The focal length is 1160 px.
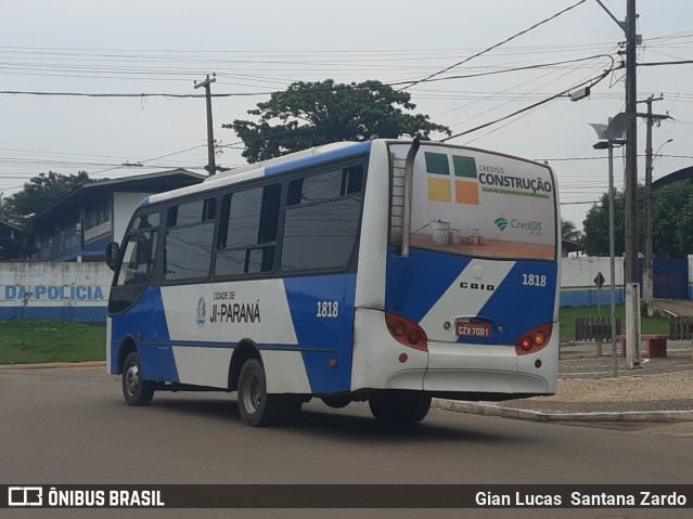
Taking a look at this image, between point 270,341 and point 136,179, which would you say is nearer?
point 270,341

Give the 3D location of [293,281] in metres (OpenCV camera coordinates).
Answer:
(-0.65, 0.26, 14.08)

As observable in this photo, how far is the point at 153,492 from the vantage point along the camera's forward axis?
31.7 feet

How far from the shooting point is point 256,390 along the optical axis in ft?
48.7

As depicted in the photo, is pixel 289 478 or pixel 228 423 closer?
pixel 289 478

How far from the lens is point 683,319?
3225 centimetres

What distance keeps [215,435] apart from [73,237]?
177 ft

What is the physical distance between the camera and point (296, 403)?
14547 mm

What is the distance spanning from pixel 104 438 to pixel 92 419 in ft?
8.07

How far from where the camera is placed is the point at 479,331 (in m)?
13.2

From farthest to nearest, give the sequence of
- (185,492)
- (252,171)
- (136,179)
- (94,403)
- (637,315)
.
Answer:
(136,179), (637,315), (94,403), (252,171), (185,492)

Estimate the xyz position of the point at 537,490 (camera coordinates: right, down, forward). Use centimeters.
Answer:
(160, 194, 970)

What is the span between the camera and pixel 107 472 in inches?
423

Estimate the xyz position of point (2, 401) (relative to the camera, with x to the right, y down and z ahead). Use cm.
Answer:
(-580, 240, 1953)

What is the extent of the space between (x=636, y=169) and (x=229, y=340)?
13311 millimetres

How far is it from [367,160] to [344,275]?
1312 millimetres

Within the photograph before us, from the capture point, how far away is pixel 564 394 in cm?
1958

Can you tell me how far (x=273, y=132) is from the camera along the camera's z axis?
6469cm

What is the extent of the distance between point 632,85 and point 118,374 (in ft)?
44.4

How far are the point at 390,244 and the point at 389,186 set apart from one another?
64 cm

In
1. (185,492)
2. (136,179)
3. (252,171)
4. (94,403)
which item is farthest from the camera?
(136,179)

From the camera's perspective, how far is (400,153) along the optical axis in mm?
12961
